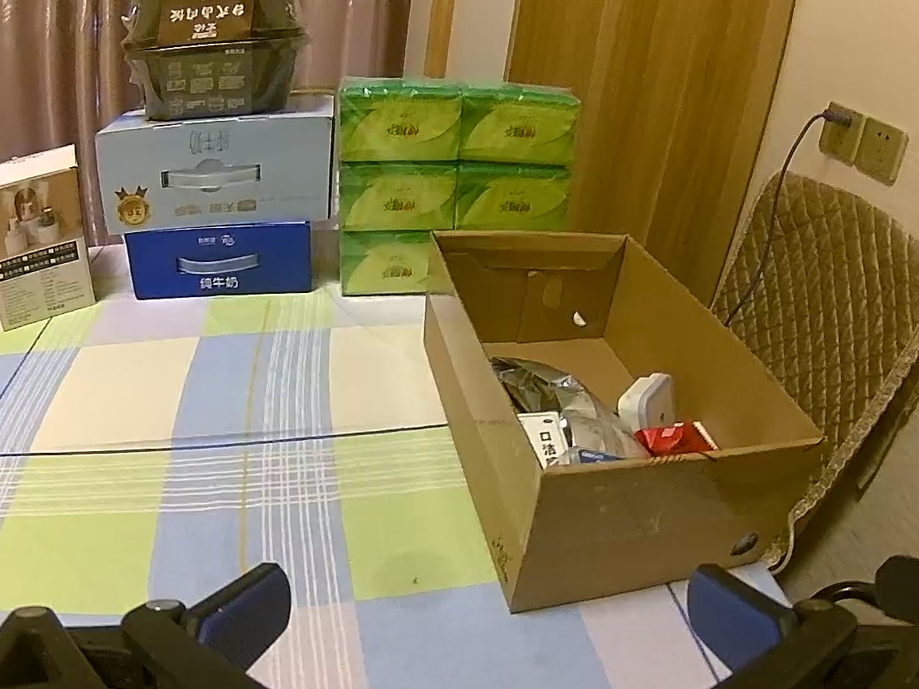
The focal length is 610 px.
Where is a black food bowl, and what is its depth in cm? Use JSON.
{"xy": [216, 43], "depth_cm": 48.6}
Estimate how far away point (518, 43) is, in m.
0.746
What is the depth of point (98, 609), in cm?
33.9
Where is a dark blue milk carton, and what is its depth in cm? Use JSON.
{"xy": [220, 262], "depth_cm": 64.5}
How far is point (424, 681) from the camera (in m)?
0.348
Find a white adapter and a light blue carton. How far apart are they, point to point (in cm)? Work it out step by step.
White adapter: at (648, 400), depth ≈ 50.3 cm
Light blue carton: at (216, 177), depth ≈ 58.0 cm
Gap in the image plane ≈ 50.3 cm
Depth gap = 58.0 - 50.3 = 7.7 cm
Straight-line distance = sqrt(gap in the image plane^2 + depth gap^2) = sqrt(50.3^2 + 7.7^2) = 50.9 cm
